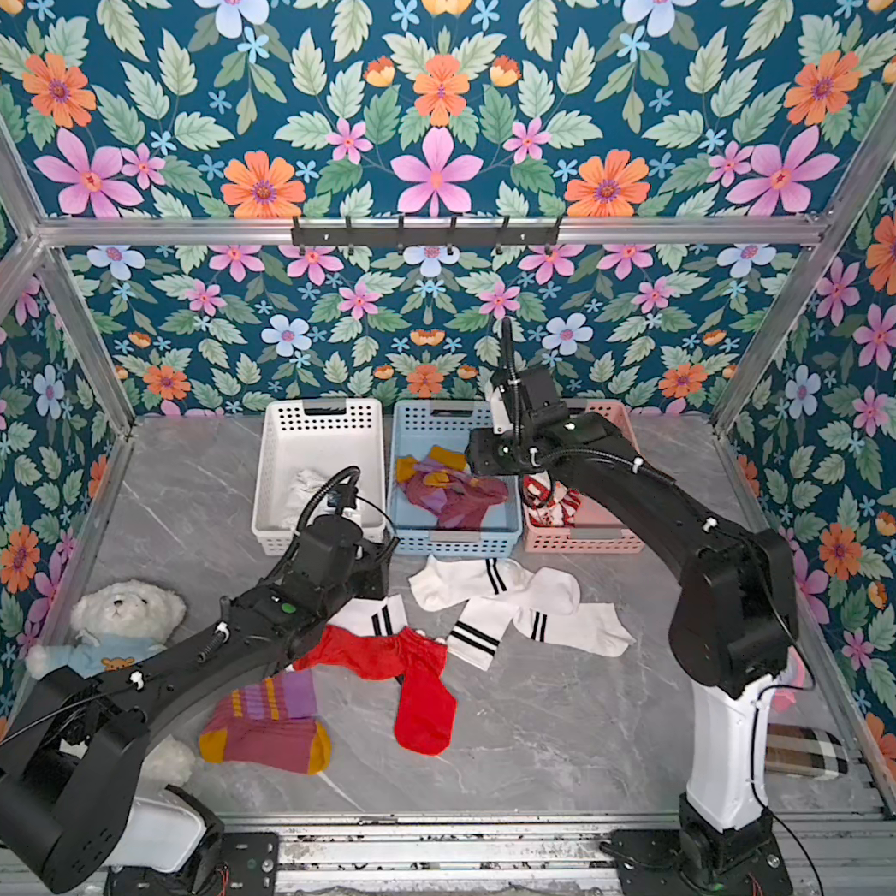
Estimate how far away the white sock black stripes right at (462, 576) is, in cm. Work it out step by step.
Opposite edges: (410, 590), (513, 563)
Physical size: about 16.8 cm
Size in pixels = sqrt((513 - 410)^2 + (590 - 563)^2) = 106 px
Focal length: about 630 px
Depth = focal length * physical size / size in pixels = 630 * 16.8 / 106 = 99.8 cm
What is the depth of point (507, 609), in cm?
96.4
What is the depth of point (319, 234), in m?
0.94
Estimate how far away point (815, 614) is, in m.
1.01
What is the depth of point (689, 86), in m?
0.81
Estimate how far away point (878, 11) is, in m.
0.75
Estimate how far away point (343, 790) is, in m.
0.81
